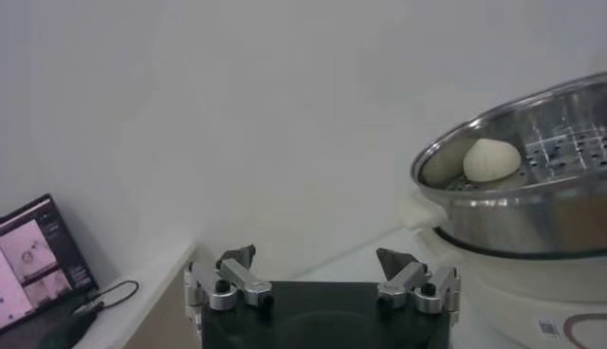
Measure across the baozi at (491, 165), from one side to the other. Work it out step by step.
Physical span ~ 6.1 cm
Edge pixels: (489, 182), (495, 141)
Apparent span = sqrt((495 - 489)**2 + (182 - 141)**2) = 41 px
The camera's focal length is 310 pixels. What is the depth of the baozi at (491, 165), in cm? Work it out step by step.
Depth = focal length * physical span / apparent span = 310 * 6.1 / 41 = 46.1 cm
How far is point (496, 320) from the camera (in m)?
0.39
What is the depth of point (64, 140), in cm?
71.1
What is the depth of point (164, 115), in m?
0.69
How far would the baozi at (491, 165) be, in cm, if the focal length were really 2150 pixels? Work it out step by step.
Depth = focal length * physical span / apparent span = 2150 * 6.1 / 41 = 319.9 cm
